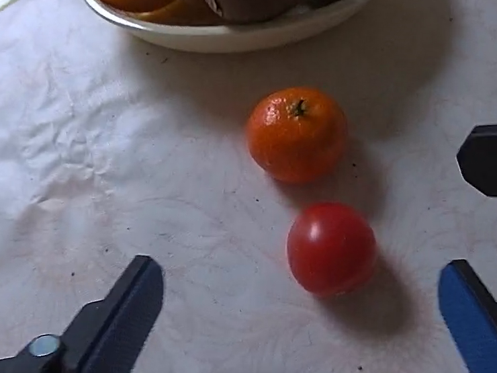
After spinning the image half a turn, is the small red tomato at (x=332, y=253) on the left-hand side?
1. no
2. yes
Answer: 2. yes
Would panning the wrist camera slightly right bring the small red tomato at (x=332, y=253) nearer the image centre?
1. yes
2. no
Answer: 1. yes
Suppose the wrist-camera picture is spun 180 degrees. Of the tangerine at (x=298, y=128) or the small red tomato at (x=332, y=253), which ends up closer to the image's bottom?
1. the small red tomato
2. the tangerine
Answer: 2. the tangerine
